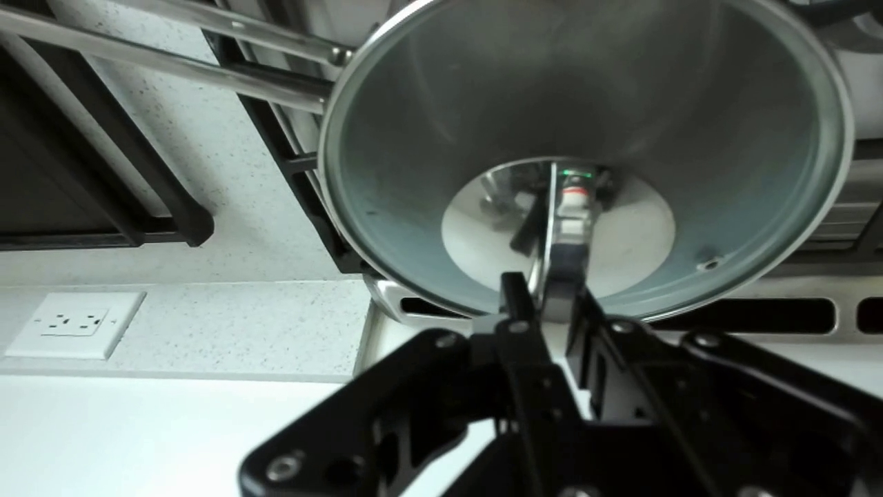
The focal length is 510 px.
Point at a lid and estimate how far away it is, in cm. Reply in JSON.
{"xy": [399, 173], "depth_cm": 18.1}
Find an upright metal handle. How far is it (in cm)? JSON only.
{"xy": [561, 269], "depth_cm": 15.5}
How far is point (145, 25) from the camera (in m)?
0.31
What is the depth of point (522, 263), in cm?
18.4
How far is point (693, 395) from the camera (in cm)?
9.4
